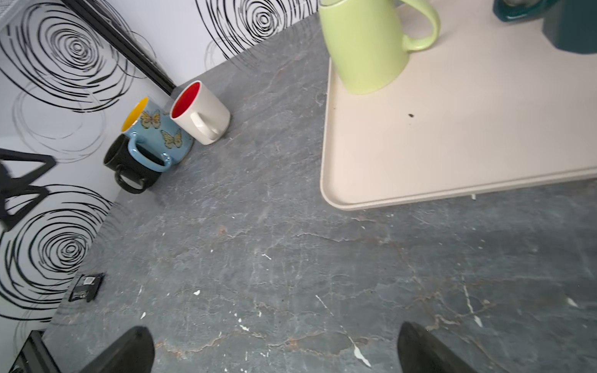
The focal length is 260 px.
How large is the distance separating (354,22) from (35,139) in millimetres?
766

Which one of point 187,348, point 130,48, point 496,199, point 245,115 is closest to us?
point 496,199

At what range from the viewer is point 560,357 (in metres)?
0.158

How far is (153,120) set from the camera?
0.468 meters

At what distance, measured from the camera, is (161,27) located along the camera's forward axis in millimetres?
698

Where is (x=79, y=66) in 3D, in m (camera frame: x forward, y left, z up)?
(0.652, 0.602, 0.306)

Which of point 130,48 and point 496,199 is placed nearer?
point 496,199

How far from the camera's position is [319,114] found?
36.6cm

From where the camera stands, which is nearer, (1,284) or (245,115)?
(245,115)

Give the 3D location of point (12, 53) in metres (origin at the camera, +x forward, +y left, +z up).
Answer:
(0.545, 0.676, 0.292)

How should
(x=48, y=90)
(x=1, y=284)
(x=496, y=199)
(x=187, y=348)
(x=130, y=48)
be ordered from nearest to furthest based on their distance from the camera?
(x=496, y=199)
(x=187, y=348)
(x=1, y=284)
(x=48, y=90)
(x=130, y=48)

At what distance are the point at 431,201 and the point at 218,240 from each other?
0.264 m

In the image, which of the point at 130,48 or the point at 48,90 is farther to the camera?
the point at 130,48

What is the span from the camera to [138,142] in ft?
1.518

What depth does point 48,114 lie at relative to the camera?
595 millimetres

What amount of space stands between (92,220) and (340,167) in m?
0.723

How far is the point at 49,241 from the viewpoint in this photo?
583 mm

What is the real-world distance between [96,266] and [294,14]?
2.244 feet

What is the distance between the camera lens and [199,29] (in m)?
0.672

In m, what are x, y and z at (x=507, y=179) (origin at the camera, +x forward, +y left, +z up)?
(0.211, -0.157, 0.005)

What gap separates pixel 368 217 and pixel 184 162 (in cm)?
41.8

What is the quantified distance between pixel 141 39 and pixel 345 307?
2.960 feet

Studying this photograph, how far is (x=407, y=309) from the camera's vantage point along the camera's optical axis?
20.4cm
